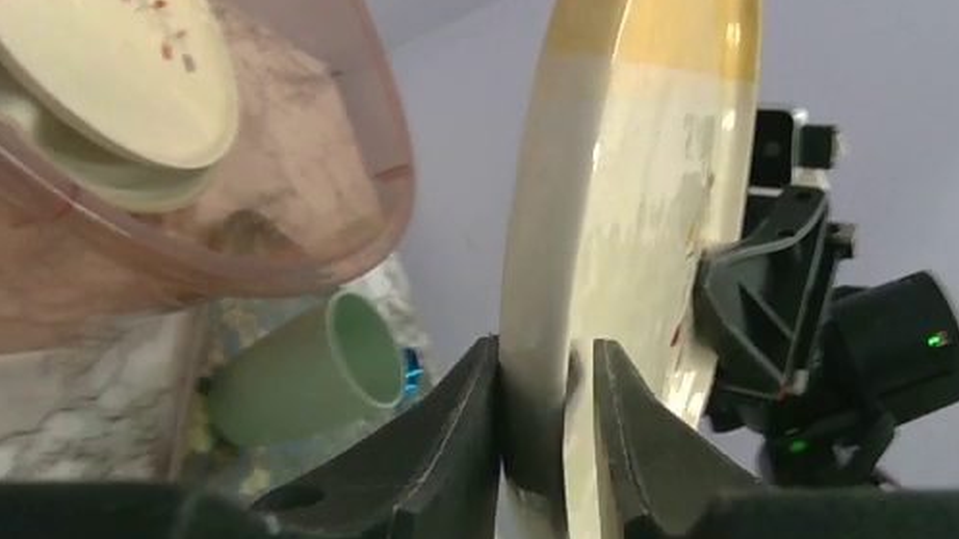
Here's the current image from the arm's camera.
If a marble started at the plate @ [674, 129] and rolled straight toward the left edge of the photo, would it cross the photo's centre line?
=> yes
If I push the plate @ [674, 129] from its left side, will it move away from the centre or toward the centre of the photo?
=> away from the centre
